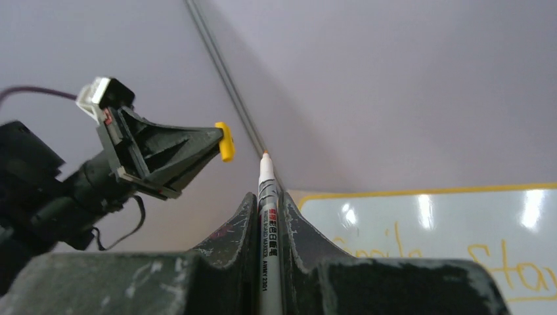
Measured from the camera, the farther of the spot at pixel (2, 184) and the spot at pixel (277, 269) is the spot at pixel (2, 184).
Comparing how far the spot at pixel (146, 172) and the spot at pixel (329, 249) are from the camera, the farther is the spot at pixel (146, 172).
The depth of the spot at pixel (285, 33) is 75 cm.
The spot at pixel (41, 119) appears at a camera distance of 61 cm.
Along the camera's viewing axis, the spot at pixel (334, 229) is 43 cm out.
